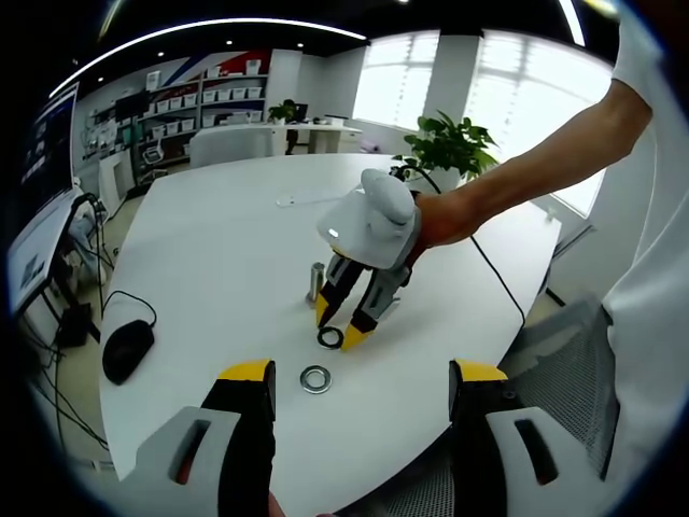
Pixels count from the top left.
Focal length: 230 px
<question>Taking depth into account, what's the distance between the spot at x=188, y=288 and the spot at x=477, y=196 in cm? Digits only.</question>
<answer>43</answer>
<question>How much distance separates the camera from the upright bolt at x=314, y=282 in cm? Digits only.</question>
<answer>30</answer>
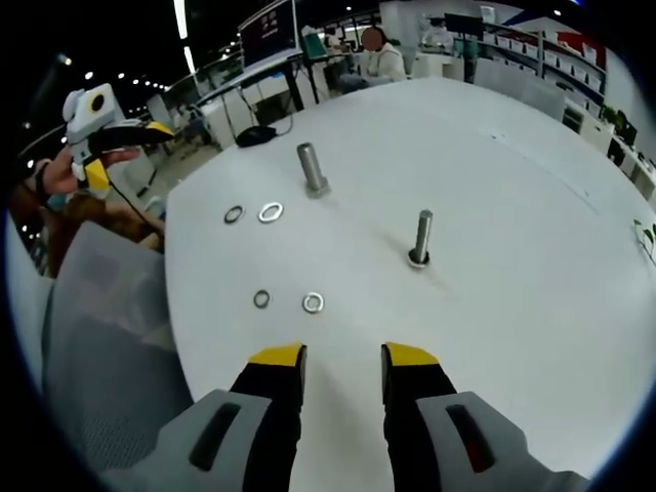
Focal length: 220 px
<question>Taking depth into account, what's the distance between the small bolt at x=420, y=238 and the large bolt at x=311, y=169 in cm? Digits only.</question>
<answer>15</answer>
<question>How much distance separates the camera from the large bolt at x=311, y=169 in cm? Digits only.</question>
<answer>24</answer>
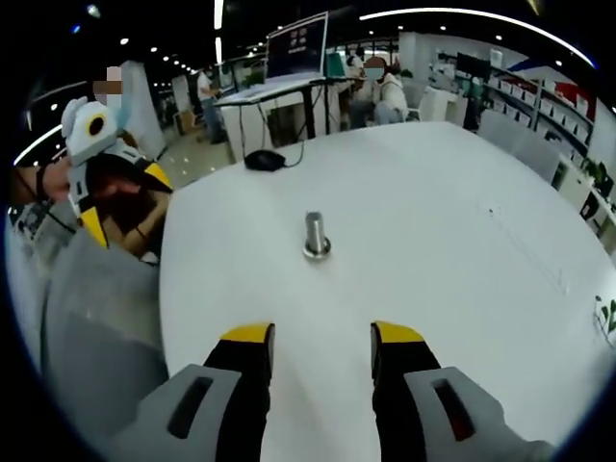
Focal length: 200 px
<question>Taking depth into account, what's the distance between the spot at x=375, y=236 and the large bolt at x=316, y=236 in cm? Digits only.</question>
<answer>10</answer>
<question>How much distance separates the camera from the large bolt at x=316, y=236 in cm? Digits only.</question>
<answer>23</answer>
